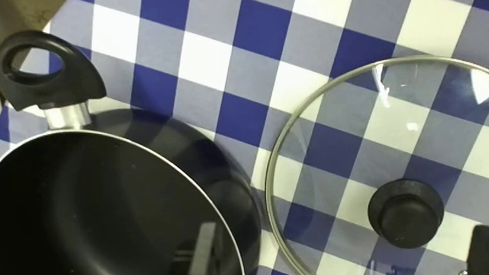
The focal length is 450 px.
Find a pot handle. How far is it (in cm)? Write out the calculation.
Location: (59, 90)
Edge pixels: (33, 104), (68, 42)
Size in the image = √((68 - 33)² + (104 - 42)²) = 71 px
Physical size ≈ 5.5 cm
Depth = focal length · physical size / size in the image = 450 · 5.5 / 71 = 34.9 cm
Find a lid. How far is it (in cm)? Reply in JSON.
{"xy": [418, 153], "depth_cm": 38.6}
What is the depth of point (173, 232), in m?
0.479
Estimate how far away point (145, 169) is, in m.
0.457
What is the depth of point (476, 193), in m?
0.388
